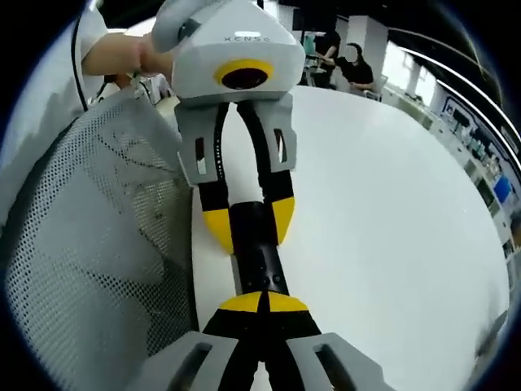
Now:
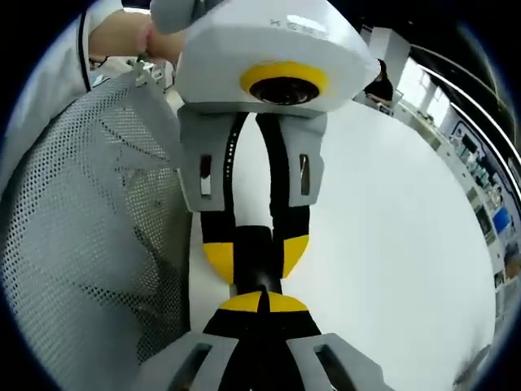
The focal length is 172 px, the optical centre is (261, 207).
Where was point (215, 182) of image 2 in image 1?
[208, 158]
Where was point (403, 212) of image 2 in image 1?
[394, 183]
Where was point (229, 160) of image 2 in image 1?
[218, 141]
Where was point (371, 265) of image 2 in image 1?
[367, 231]
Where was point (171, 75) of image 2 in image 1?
[158, 91]
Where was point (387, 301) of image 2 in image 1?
[390, 265]
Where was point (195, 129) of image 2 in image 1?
[189, 120]
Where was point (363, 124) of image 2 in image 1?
[348, 110]
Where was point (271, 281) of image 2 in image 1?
[268, 249]
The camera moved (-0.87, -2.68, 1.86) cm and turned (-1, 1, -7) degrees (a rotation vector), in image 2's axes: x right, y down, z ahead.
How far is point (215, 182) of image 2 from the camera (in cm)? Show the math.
Same point in image 1: (208, 158)
Lens distortion: small
With the camera's turn undone = (208, 158) rotated by (1, -1, 7) degrees = (211, 148)
Disparity in y = 148 − 182 = -34 px
Pixels from centre = 148 − 207 = -59 px
Depth = (focal length × move down − pixels from centre × move ahead) ÷ disparity = (172 × (-2.68) − (-59) × 1.86) ÷ (-34) = (-460.96 − (-109.74)) ÷ (-34) = -351.22 ÷ (-34) = 10.3 cm
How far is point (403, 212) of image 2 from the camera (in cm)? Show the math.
Same point in image 1: (394, 183)
Lens distortion: too large to triangulate
Estimated depth ≈ 22.4 cm
